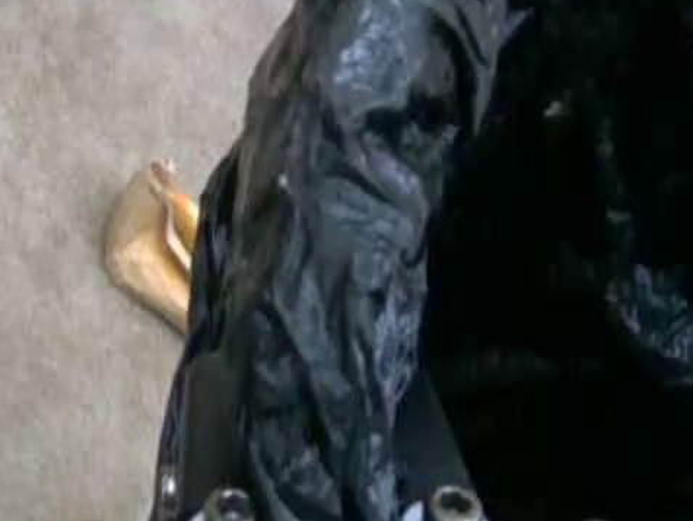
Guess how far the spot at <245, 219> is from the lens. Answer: Roughly 11.8 centimetres.
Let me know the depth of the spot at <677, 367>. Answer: Roughly 22.0 centimetres.
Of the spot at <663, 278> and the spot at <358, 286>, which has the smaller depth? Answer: The spot at <358, 286>.
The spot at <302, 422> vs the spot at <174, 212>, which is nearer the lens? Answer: The spot at <302, 422>.
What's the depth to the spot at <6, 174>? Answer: Roughly 53.8 centimetres.
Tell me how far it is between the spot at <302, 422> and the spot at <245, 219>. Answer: Roughly 3.1 centimetres.
